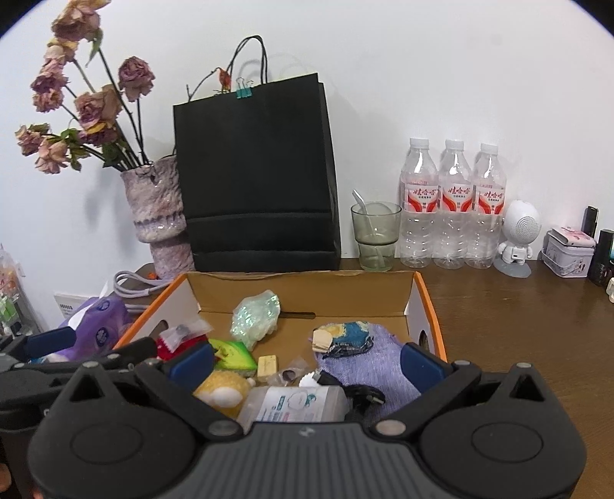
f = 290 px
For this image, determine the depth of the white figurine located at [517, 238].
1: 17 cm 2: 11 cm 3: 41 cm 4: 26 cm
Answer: 3
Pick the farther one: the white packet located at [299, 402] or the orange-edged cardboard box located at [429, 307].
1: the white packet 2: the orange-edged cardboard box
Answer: 2
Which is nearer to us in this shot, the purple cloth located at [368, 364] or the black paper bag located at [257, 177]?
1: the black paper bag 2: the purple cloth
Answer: 2
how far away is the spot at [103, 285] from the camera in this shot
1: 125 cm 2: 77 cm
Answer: 2
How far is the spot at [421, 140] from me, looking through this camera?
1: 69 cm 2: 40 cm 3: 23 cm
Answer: 2
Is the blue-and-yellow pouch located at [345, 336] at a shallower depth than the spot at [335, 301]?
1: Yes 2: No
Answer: 1
